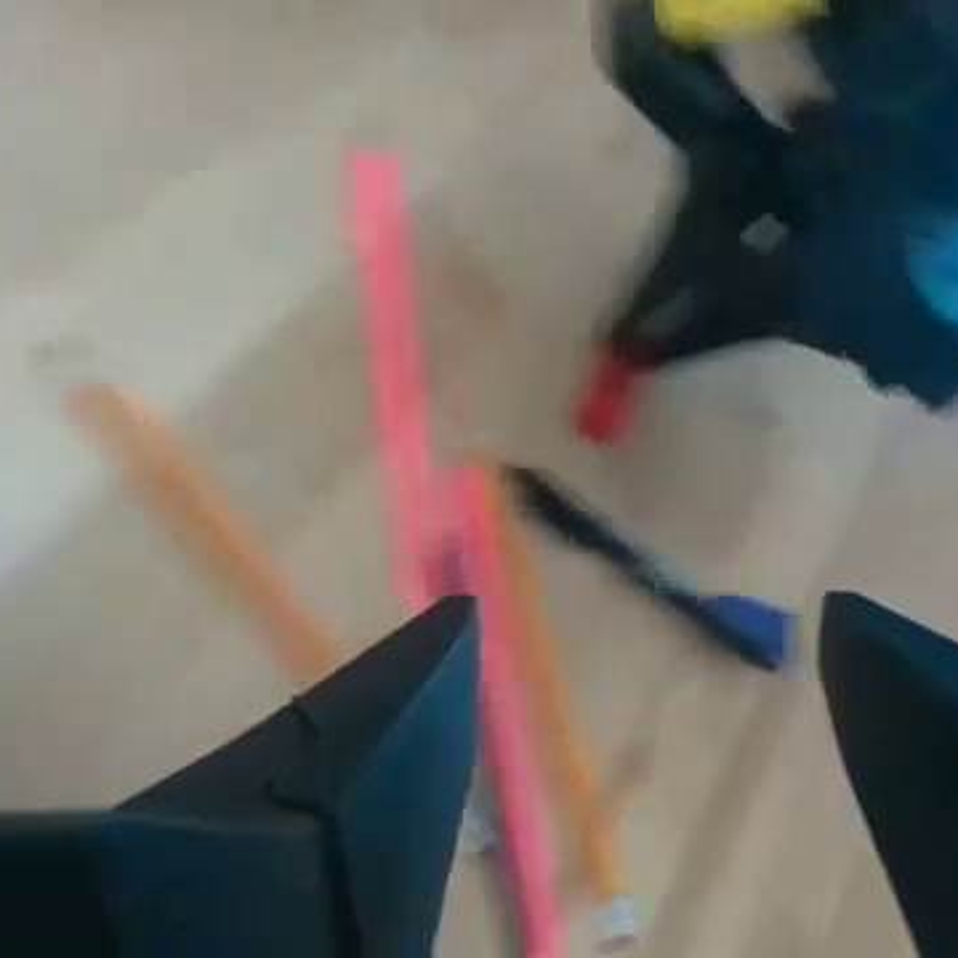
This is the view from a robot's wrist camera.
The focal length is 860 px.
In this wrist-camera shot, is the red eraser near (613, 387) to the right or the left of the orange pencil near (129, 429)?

right

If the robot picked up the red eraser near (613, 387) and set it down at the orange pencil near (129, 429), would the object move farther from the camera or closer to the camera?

closer

